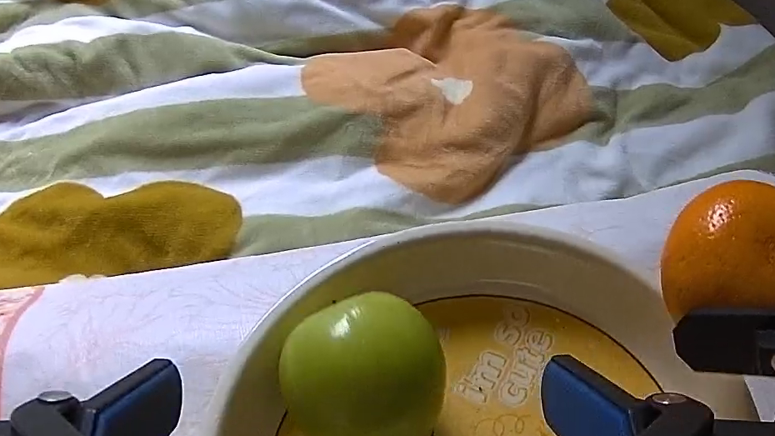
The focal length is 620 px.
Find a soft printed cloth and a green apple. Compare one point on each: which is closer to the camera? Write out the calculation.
Soft printed cloth: at (238, 54), depth: about 63.7 cm
Green apple: at (363, 363), depth: about 18.9 cm
Compare the depths: 18.9 < 63.7
Closer to the camera: green apple
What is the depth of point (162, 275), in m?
0.294
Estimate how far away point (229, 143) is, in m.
0.540
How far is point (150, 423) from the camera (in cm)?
12.1
